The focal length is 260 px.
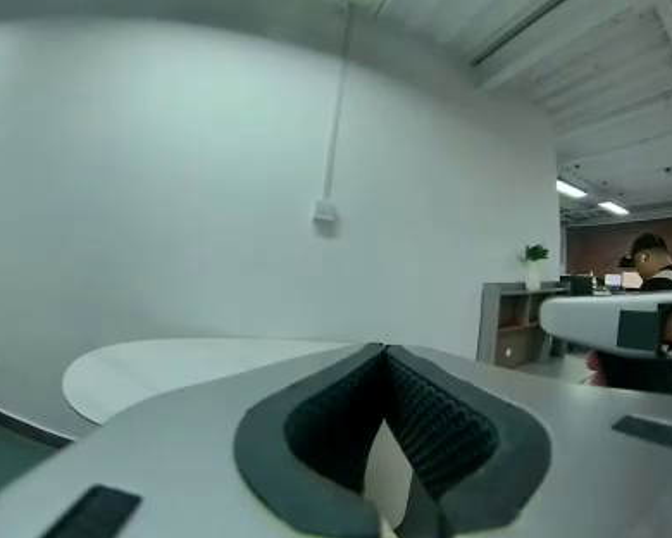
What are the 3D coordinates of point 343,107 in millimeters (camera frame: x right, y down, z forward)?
(18, -773, 1101)

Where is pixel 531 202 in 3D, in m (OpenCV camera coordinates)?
(1.410, -0.439, 1.509)

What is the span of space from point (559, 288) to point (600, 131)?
1.867 m

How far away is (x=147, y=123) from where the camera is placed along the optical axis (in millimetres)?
893

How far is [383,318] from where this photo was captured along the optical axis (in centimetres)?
125.1

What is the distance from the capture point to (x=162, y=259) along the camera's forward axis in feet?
3.210

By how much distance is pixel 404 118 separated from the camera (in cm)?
118.6

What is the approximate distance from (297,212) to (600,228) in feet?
21.513

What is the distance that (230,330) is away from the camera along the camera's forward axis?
107.3cm

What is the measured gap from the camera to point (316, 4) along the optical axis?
3.244 ft

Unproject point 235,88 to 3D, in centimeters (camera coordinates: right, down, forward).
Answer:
(-48.1, -77.6, 96.9)

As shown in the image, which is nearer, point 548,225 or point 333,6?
point 333,6

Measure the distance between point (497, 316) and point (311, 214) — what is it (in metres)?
1.151

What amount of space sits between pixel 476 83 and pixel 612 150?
7.622ft

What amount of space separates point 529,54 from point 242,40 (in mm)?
1578

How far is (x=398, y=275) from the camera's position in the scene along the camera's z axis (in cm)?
125.3

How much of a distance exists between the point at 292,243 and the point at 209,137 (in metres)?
0.578

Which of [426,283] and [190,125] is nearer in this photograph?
[190,125]

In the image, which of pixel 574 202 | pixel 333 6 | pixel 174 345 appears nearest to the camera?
pixel 174 345

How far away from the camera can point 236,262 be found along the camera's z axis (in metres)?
1.058

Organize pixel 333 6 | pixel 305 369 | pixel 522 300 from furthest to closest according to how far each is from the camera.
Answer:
pixel 522 300
pixel 333 6
pixel 305 369

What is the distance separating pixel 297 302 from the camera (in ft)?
3.733

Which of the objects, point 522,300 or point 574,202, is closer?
point 522,300
